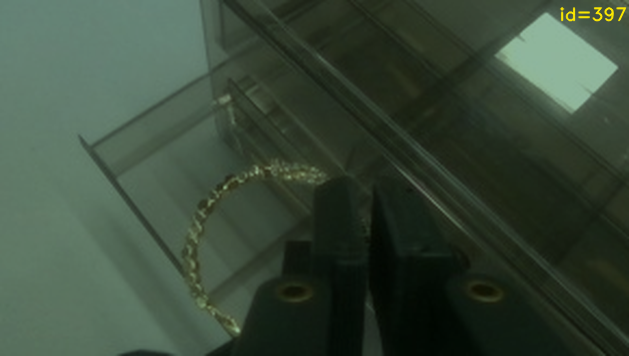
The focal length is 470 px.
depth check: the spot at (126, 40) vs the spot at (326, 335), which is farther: The spot at (126, 40)
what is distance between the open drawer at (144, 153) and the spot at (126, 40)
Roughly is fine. Around 0.08 m
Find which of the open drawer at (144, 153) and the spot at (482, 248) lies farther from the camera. The open drawer at (144, 153)
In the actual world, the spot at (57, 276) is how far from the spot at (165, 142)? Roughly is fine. Around 0.08 m
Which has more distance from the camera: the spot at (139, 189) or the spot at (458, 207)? The spot at (139, 189)
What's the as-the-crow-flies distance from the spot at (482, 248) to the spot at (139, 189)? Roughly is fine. Around 0.17 m
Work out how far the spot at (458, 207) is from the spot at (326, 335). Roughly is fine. Around 0.09 m
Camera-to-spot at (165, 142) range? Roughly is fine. Around 0.26 m
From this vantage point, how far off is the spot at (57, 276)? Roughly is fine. Around 0.22 m
